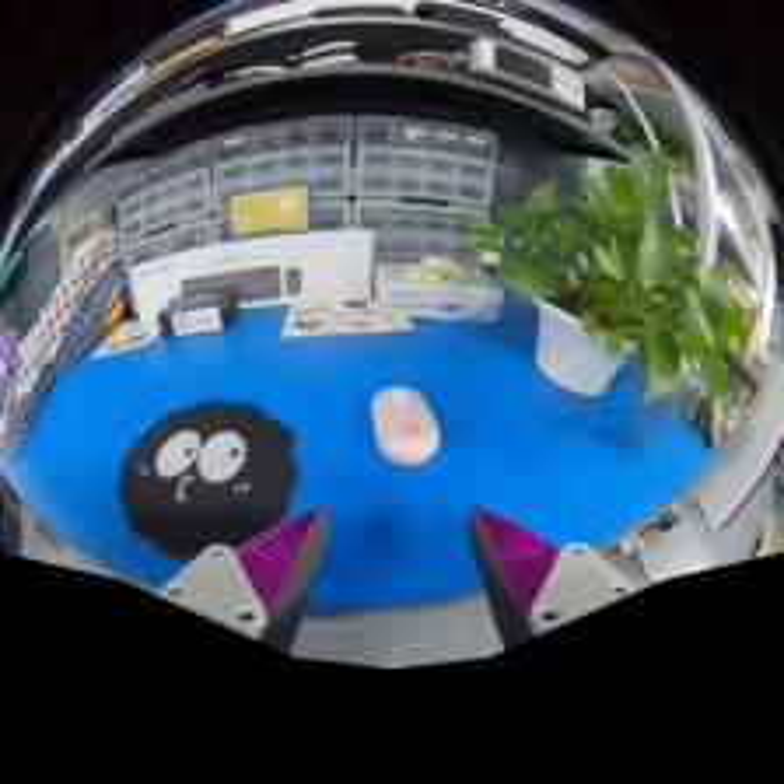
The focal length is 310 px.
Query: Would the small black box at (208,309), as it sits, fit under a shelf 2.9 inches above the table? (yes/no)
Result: Yes.
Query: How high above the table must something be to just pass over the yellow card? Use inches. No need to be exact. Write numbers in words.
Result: Nine inches.
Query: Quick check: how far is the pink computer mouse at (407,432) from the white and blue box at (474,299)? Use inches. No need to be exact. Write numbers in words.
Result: Thirteen inches.
